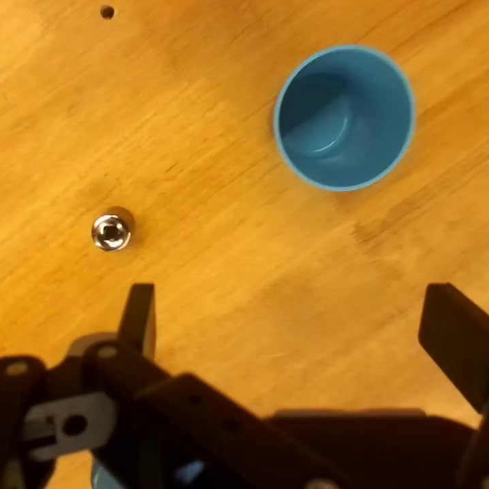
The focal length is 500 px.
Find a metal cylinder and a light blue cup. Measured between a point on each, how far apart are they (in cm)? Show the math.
Metal cylinder: at (111, 233), depth ≈ 35.5 cm
Light blue cup: at (344, 118), depth ≈ 34.7 cm
Offset across the image ≈ 18.2 cm
Depth offset = 35.5 - 34.7 = 0.8 cm
Total distance = √(offset across the image² + depth offset²) = √(18.2² + 0.8²) = 18.2 cm
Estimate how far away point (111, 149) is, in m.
0.356
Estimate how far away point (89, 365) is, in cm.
11.0
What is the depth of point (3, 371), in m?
0.103
